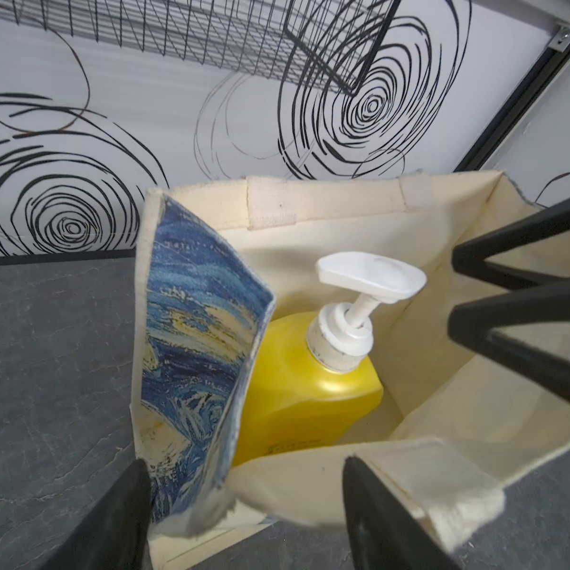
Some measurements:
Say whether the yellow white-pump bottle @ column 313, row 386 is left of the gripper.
No.

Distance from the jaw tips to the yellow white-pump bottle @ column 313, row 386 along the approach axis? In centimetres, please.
The yellow white-pump bottle @ column 313, row 386 is 7.9 centimetres ahead.

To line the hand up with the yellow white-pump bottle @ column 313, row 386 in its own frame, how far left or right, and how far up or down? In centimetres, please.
Move 3.9 centimetres to the right and 4.3 centimetres down.

